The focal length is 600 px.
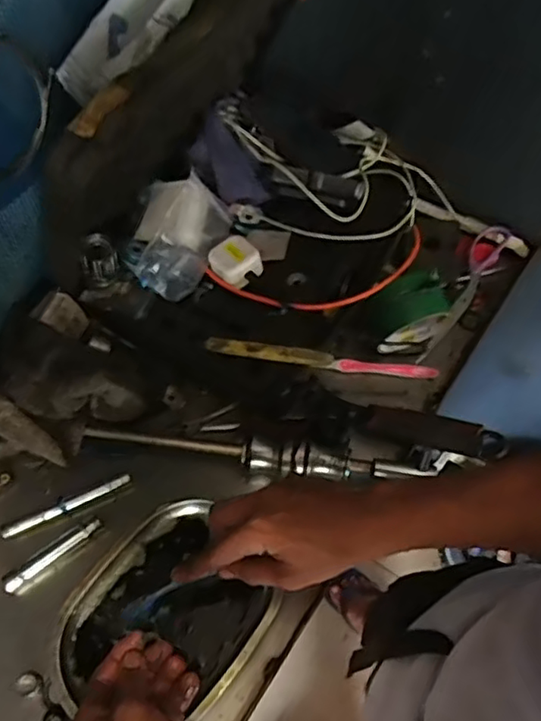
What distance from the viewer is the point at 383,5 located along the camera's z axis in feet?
2.075

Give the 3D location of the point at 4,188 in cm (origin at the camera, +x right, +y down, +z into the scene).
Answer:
(-24.1, -15.4, 54.6)

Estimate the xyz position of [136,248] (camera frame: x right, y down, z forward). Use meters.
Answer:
(-0.146, -0.119, 0.652)

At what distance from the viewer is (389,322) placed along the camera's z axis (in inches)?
25.30

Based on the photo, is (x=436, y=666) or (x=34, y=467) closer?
(x=436, y=666)

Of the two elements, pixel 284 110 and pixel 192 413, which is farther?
pixel 284 110

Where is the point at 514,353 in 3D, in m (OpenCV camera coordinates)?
(0.352, -0.008, 0.883)

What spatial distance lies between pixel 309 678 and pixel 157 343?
0.958 metres

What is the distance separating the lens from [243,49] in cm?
65.2

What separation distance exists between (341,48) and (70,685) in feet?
2.304

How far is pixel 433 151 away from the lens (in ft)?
2.375

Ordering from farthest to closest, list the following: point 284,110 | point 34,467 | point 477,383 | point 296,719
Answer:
point 296,719, point 477,383, point 284,110, point 34,467

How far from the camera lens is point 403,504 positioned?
1.444 ft

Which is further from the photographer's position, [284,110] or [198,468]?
[284,110]

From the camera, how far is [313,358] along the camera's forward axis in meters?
0.578

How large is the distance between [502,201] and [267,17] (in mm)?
334

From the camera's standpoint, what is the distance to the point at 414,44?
2.151ft

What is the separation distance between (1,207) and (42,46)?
0.140m

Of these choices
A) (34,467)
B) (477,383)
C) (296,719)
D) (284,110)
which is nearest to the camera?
(34,467)

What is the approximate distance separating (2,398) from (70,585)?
19.4 centimetres

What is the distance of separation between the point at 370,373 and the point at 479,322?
0.139m

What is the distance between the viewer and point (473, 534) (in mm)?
426

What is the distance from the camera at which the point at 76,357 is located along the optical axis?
577 mm
